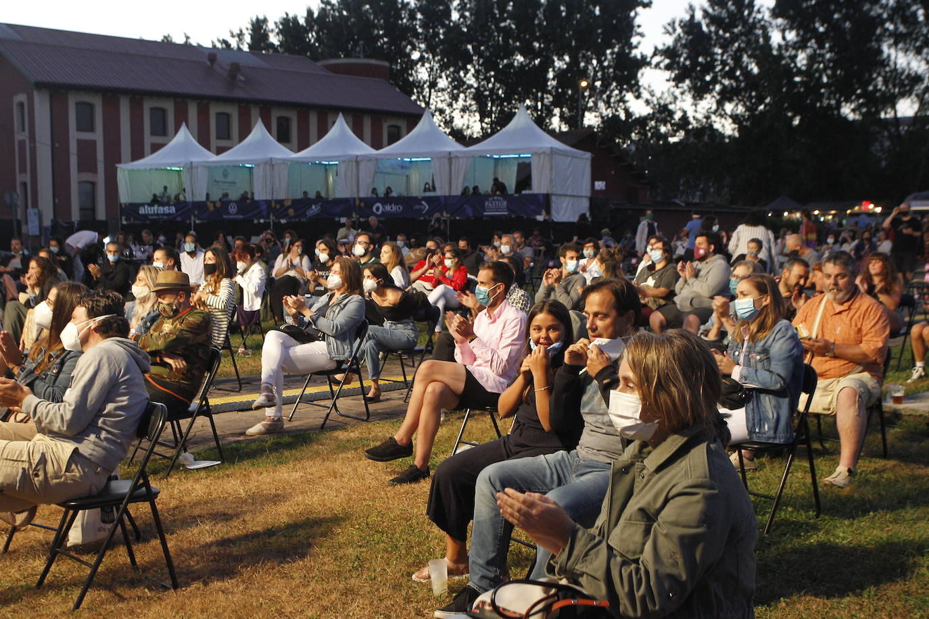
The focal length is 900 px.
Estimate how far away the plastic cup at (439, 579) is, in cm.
425.8
